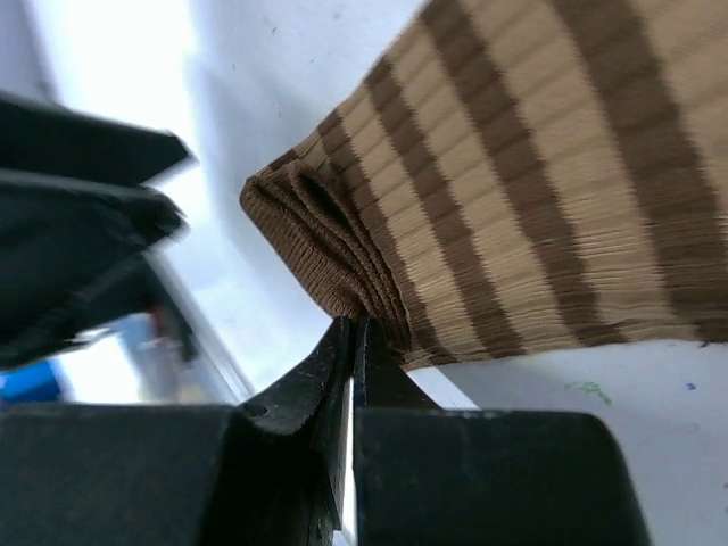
Give me the depth of the spot at pixel (155,280).
39.4 centimeters
So how far away from us is the spot at pixel (695,55) in this picture?
6.5 centimeters
Now find how far the spot at pixel (623,238) is from the spot at pixel (652,372).
3.2 centimeters
